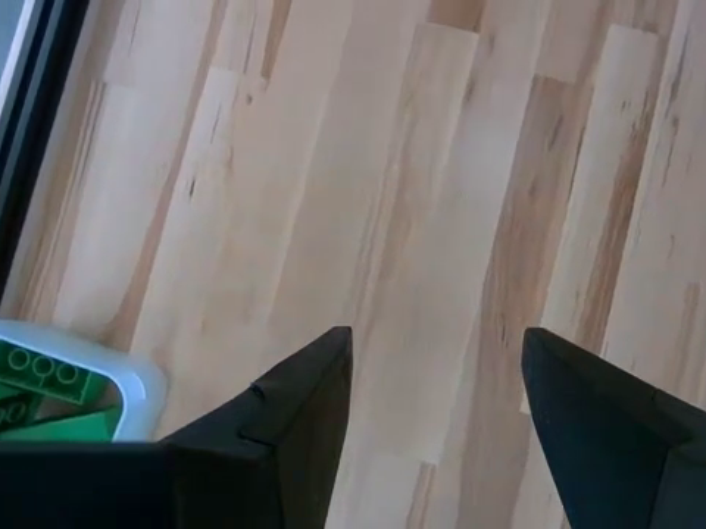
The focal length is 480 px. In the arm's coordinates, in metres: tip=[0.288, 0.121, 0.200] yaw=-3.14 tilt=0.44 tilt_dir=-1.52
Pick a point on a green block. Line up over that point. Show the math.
Green block: at (27, 369)
Spot straight below the gripper: (425, 325)
Offset right in the image ≈ -0.257 m
Offset up in the image ≈ -0.029 m
Image right, in the arm's axes = (cos(yaw), sin(yaw)) = (cos(-3.14), sin(-3.14)) = (-1.000, -0.002)
Image up, in the arm's axes = (-sin(yaw), cos(yaw)) = (0.002, -1.000)
Move = offset right × image right + offset up × image up = -0.257 × (-1.000, -0.002) + (-0.029) × (0.002, -1.000) = (0.257, 0.030) m
Target = tip + move = (0.288, 0.121) + (0.257, 0.030) = (0.545, 0.151) m
Distance to move = √(0.257² + 0.030²) = 0.259 m
Already lined up (within 0.02 m)? 0.259 ≥ 0.02, so no
